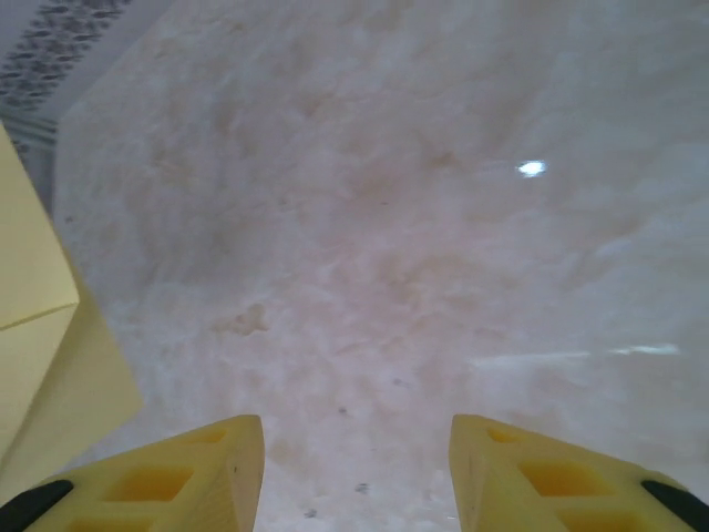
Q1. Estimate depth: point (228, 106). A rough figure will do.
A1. About 447mm

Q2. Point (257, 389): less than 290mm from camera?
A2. Nope

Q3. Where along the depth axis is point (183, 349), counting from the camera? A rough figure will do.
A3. About 449mm

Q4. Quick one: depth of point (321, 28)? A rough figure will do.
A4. About 377mm

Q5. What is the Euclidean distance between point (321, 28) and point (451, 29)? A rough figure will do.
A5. About 132mm

